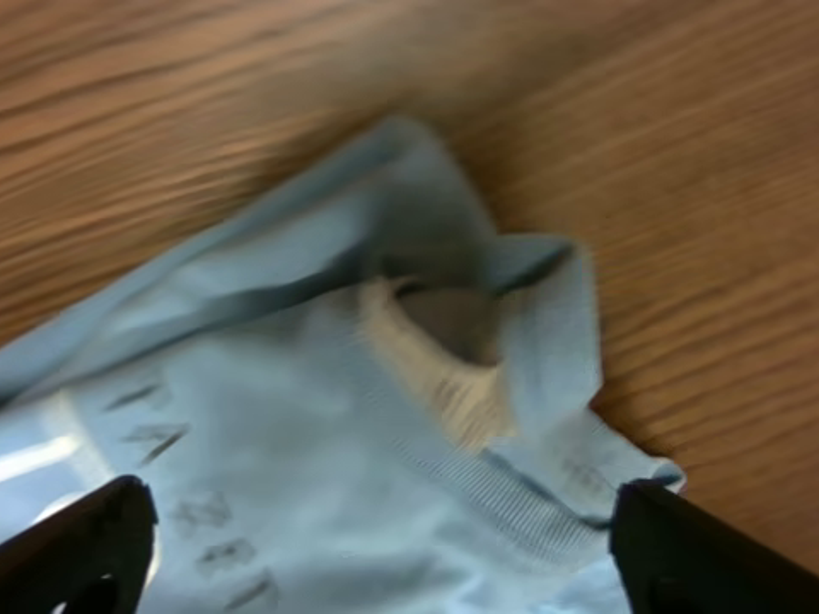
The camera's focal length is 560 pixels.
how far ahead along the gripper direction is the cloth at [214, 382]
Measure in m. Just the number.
0.074

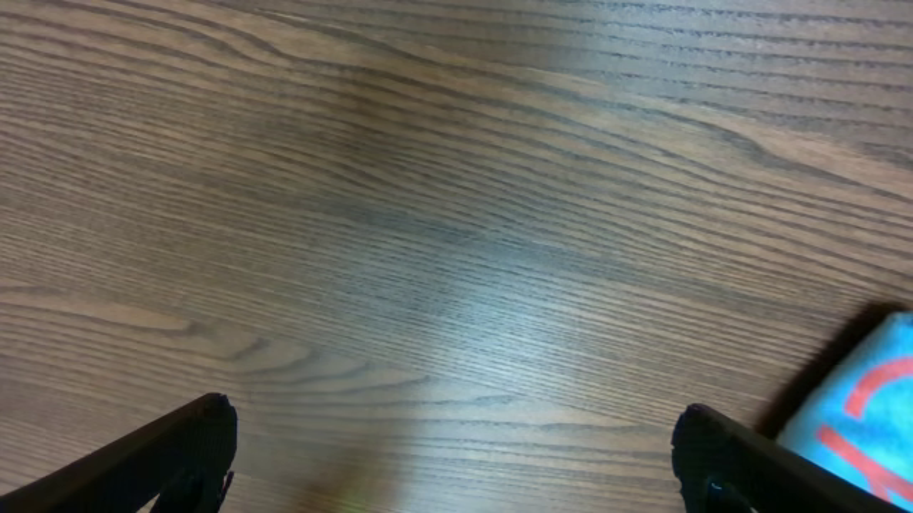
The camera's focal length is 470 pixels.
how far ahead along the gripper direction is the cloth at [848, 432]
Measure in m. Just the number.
0.090

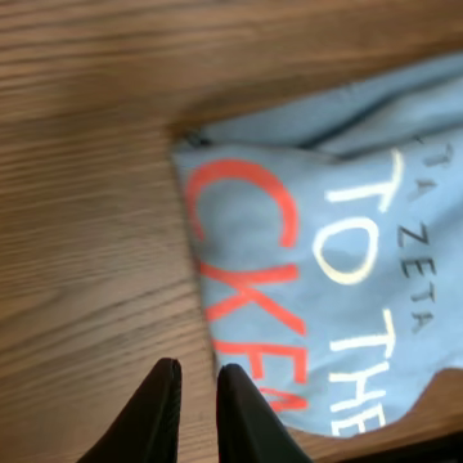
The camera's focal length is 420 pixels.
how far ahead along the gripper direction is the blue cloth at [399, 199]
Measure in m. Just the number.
0.105

